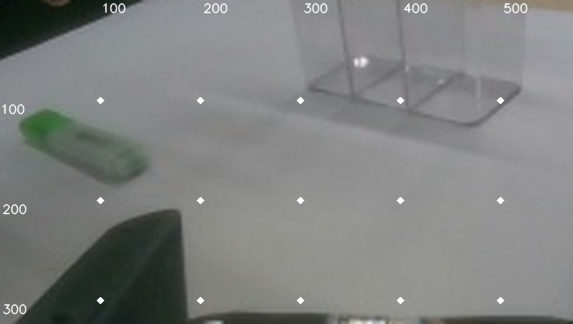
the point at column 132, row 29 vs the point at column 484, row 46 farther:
The point at column 132, row 29.
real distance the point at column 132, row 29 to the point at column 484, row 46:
38 centimetres.
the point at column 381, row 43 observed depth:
34 centimetres.
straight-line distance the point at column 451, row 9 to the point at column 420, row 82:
5 centimetres.
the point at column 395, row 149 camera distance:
32 centimetres.
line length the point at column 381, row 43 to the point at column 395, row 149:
6 centimetres.
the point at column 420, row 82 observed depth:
33 centimetres.
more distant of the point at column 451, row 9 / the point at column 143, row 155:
The point at column 143, row 155.
